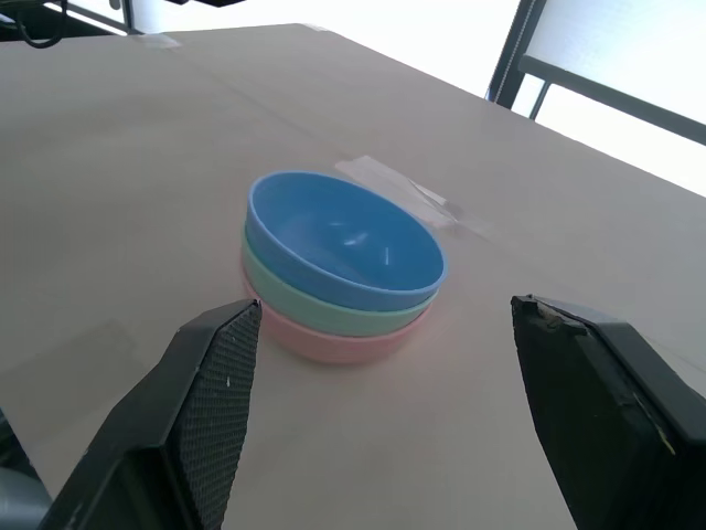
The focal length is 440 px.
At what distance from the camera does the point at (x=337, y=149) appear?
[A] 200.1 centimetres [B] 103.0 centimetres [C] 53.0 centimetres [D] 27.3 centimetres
[C] 53.0 centimetres
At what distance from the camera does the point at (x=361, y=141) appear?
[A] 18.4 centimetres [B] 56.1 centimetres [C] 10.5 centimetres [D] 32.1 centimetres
[B] 56.1 centimetres
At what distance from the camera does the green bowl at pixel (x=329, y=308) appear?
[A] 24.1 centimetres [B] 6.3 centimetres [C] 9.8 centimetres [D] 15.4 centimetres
[A] 24.1 centimetres
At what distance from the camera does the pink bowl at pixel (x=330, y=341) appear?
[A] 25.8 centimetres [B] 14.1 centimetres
[A] 25.8 centimetres
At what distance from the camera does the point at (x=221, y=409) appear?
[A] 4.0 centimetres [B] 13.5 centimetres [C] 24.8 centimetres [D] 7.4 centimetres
[D] 7.4 centimetres
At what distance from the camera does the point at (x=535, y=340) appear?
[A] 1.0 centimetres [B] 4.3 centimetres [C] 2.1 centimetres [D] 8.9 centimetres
[D] 8.9 centimetres
